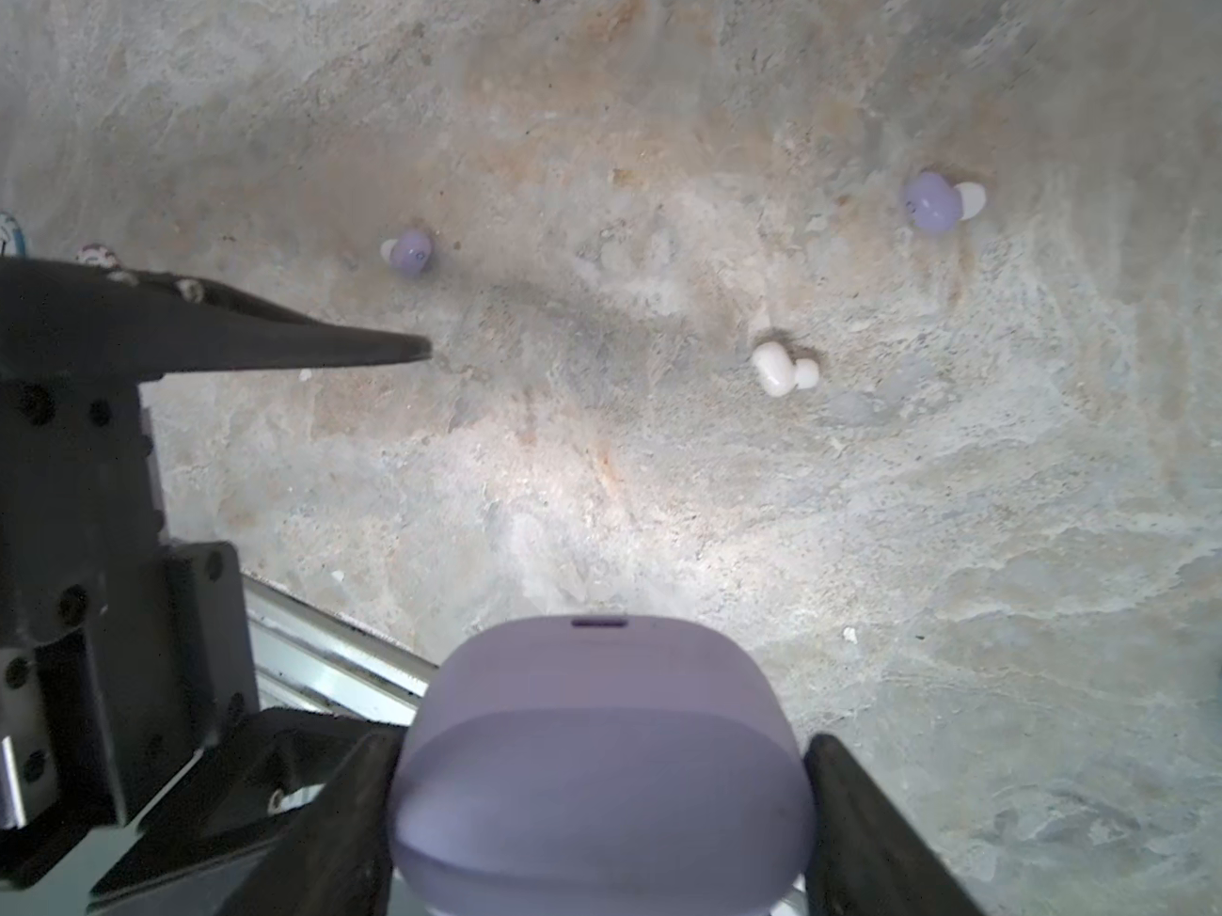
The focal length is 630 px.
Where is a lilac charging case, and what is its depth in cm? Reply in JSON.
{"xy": [597, 798], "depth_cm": 8.0}
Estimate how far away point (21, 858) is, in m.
0.131
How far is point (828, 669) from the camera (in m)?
0.284
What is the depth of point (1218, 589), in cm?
23.2
